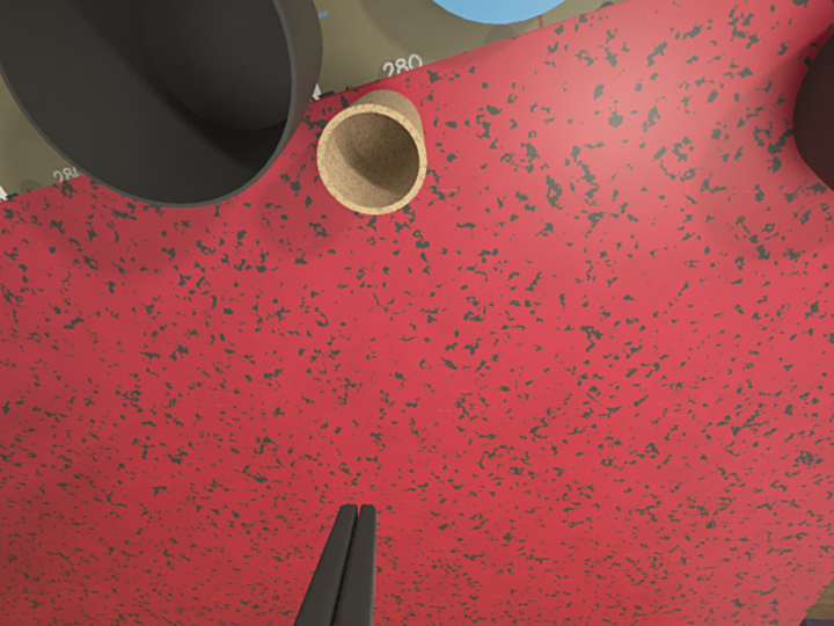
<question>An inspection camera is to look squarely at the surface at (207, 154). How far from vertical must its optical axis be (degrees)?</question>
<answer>84°</answer>
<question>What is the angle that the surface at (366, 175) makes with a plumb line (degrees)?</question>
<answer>4°</answer>
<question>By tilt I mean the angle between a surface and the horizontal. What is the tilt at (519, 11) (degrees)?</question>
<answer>0°</answer>
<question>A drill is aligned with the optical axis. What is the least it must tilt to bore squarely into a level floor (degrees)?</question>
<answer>32°</answer>
